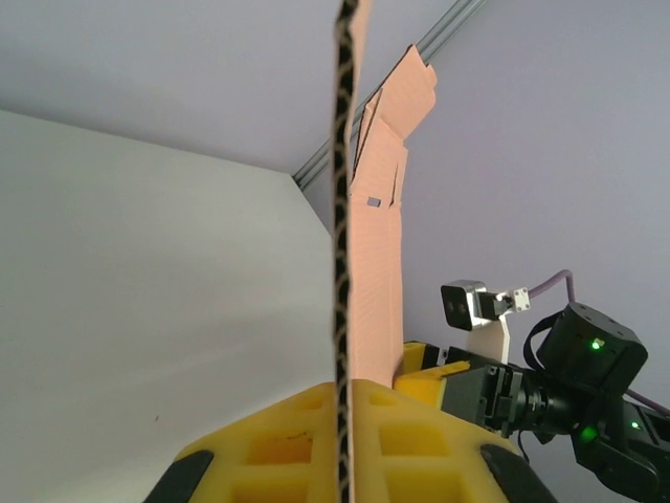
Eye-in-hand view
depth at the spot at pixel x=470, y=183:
78.0 centimeters
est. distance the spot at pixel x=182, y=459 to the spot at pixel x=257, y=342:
47.7 centimeters
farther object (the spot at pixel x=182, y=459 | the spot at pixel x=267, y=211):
the spot at pixel x=267, y=211
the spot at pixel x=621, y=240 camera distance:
66.9 centimeters
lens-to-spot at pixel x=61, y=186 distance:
45.1 centimeters
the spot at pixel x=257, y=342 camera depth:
52.6 centimeters
